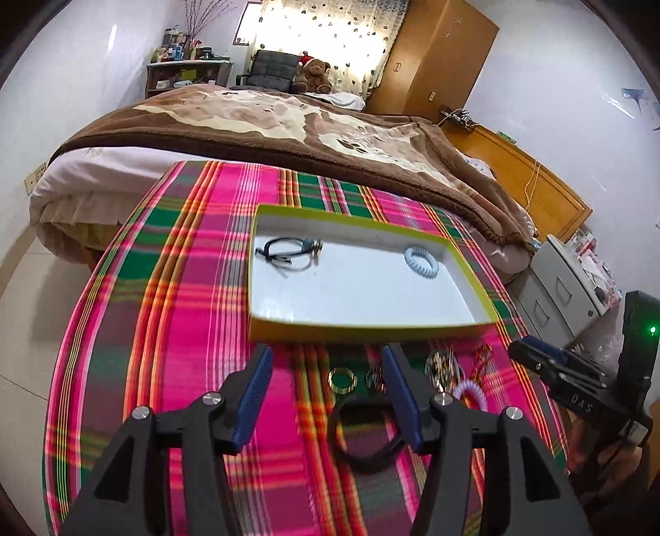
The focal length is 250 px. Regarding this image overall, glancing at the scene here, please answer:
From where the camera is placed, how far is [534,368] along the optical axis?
0.15 metres

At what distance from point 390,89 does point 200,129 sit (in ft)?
6.59

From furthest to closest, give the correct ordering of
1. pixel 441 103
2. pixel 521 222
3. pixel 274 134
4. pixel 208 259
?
pixel 441 103 > pixel 521 222 > pixel 274 134 > pixel 208 259

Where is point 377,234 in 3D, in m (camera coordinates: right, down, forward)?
(0.067, -0.063, 0.319)

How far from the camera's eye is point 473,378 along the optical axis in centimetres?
22.5

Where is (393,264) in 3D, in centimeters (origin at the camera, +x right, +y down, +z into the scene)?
(8.5, -2.4, 31.0)

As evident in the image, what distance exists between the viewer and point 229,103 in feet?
2.91

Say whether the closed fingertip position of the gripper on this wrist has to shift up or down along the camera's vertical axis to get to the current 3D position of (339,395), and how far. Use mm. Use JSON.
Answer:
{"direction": "down", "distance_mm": 50}

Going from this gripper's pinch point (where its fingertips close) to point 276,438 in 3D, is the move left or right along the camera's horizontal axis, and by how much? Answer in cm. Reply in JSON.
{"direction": "left", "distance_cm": 3.3}

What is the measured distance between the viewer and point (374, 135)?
1137 millimetres

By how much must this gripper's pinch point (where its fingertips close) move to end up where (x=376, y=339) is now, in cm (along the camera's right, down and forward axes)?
(4.4, 1.3, 8.2)

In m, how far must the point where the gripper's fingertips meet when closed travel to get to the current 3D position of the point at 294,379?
0.07

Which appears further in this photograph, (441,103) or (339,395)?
(441,103)

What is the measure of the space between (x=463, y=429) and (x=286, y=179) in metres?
0.40

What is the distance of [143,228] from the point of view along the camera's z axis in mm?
223

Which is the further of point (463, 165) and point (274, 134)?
point (463, 165)

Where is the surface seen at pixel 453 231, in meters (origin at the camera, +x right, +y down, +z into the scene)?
(0.251, -0.104, 0.449)

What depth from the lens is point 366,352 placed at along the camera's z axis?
215mm

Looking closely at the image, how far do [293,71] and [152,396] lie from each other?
2587mm

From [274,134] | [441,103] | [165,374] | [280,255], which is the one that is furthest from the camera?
[441,103]

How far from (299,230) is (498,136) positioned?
1828 millimetres

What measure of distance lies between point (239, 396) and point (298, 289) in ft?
0.54

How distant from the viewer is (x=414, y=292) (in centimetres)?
28.6

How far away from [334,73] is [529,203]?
2.12 meters

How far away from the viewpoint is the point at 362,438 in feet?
0.53

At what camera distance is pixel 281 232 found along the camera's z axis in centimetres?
28.4

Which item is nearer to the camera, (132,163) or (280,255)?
(280,255)
